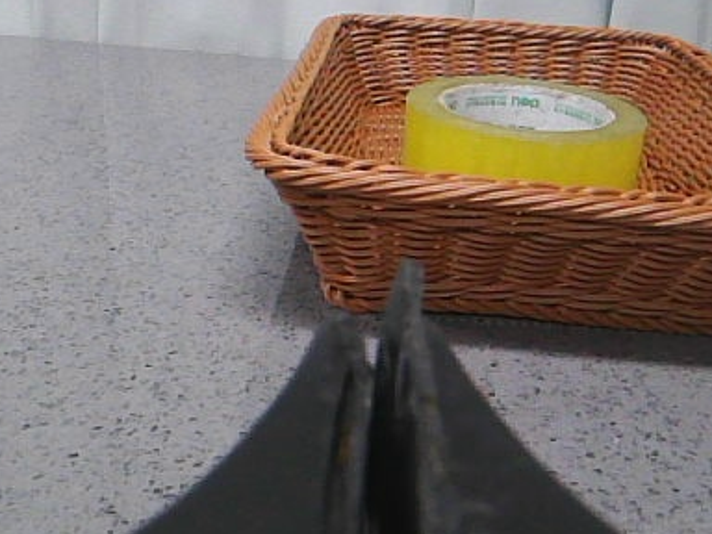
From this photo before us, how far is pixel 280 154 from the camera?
31.6cm

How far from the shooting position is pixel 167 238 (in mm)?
416

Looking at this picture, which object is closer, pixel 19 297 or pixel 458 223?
pixel 458 223

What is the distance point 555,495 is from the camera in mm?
75

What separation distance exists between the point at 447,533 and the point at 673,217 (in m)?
0.255

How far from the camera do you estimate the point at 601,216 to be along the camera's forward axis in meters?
0.302

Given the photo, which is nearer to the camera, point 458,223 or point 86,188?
point 458,223

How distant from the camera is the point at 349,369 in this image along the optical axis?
0.100 meters

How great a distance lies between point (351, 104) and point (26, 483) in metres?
0.335

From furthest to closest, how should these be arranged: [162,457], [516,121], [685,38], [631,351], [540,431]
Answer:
[685,38]
[516,121]
[631,351]
[540,431]
[162,457]

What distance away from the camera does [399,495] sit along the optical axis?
0.088 m

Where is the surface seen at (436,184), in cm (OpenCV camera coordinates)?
(2.7, -2.8, 30.4)

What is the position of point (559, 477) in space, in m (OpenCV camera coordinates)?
(0.060, 0.062, 0.276)

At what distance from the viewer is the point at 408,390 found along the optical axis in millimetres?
93

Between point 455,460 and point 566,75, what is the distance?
0.562 m

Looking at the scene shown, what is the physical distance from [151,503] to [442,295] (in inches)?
5.57

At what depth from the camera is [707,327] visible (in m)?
0.356

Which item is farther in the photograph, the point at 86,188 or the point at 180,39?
the point at 180,39

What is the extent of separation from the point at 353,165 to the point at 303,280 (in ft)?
0.285

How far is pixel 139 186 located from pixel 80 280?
0.363 ft

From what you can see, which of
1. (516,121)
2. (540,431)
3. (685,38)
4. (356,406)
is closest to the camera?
(356,406)

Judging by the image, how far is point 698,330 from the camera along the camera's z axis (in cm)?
35.8

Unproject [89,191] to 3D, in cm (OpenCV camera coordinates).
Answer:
(-13.4, -3.8, 46.4)
